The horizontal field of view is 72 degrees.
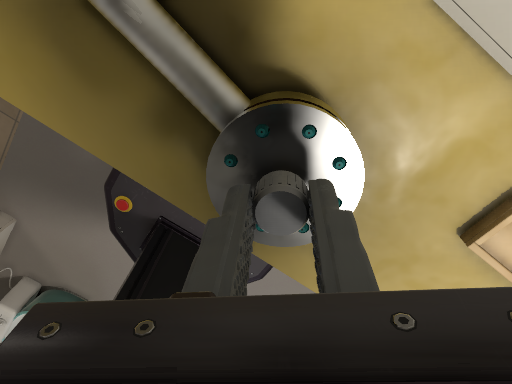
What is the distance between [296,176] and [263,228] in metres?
0.028

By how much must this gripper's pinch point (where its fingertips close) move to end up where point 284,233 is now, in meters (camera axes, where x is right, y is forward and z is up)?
(0.001, -0.007, -0.014)

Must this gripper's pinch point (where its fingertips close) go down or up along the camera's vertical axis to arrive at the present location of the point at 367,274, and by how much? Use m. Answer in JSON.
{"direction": "down", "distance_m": 0.019}

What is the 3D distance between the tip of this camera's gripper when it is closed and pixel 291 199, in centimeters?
1.5

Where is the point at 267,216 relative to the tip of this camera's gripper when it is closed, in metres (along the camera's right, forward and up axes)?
(-0.007, -0.011, -0.006)

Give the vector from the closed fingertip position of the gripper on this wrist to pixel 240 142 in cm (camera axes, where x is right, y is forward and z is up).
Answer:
(-1.9, 0.9, 2.8)

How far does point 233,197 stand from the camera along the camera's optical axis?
0.148m

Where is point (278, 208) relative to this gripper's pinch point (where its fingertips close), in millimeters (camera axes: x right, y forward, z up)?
(-2, -13, -3)

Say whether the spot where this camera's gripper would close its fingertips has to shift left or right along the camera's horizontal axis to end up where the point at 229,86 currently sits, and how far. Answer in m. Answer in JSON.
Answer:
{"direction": "left", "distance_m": 0.025}

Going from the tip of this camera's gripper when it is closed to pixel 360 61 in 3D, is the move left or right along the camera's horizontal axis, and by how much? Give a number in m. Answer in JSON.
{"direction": "right", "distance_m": 0.042}

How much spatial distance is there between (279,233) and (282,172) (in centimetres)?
2.7

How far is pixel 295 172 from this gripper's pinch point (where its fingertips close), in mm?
22

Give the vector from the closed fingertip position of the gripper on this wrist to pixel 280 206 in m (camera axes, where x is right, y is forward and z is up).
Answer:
(-0.001, -0.013, -0.002)

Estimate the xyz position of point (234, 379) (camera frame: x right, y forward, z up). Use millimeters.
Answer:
(-4, 61, -32)

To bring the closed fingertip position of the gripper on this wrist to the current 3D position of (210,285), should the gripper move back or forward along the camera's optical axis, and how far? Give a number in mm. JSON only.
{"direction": "back", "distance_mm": 64}

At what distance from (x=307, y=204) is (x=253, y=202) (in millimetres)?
23

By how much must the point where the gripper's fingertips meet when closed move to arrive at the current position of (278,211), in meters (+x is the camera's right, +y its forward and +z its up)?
(-0.002, -0.012, -0.004)

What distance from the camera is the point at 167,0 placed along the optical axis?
0.176 m

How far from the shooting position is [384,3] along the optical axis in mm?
170

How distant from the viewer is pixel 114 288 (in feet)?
4.688
